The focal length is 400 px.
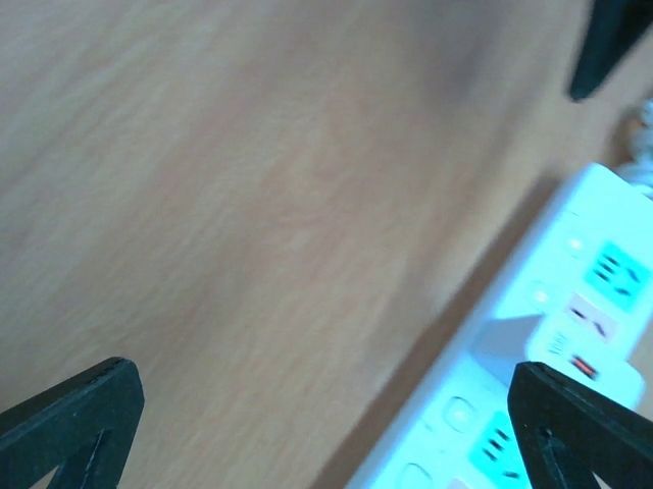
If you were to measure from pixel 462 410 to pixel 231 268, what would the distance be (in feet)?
0.516

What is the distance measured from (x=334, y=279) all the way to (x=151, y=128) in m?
0.163

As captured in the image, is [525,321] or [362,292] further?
[362,292]

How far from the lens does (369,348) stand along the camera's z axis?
0.246m

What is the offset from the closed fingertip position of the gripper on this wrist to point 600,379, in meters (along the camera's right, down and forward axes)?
(0.119, 0.026, 0.075)

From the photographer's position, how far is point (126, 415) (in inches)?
3.51

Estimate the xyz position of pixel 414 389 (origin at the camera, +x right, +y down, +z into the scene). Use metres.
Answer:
(0.056, 0.090, 0.242)

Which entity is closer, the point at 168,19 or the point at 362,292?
the point at 362,292

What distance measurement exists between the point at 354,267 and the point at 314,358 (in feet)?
0.204

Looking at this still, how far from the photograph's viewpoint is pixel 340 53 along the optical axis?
0.302 meters

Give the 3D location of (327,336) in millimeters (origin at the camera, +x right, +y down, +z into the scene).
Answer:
(2, 59, 246)

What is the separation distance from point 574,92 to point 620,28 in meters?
0.033

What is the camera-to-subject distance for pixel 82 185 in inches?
10.26

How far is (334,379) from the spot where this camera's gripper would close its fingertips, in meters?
0.153

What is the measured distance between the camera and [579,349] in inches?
6.81

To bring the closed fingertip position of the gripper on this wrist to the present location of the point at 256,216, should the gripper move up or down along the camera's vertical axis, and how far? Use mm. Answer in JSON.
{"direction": "up", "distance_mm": 50}

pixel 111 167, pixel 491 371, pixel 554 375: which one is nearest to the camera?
pixel 554 375

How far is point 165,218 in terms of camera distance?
259mm

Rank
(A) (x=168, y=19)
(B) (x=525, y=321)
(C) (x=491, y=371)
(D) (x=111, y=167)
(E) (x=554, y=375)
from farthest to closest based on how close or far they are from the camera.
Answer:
(A) (x=168, y=19), (D) (x=111, y=167), (C) (x=491, y=371), (B) (x=525, y=321), (E) (x=554, y=375)

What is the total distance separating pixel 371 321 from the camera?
251 mm

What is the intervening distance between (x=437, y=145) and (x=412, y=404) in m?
0.176

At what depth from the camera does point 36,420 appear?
0.207 feet

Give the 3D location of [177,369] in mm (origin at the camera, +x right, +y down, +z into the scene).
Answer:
(-86, 76, 235)

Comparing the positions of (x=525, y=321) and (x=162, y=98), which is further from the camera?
(x=162, y=98)

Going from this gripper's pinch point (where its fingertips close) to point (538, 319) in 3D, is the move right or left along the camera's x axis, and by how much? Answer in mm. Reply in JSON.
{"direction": "right", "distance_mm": 96}

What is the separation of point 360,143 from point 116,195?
6.62 inches

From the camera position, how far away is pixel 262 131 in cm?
28.0
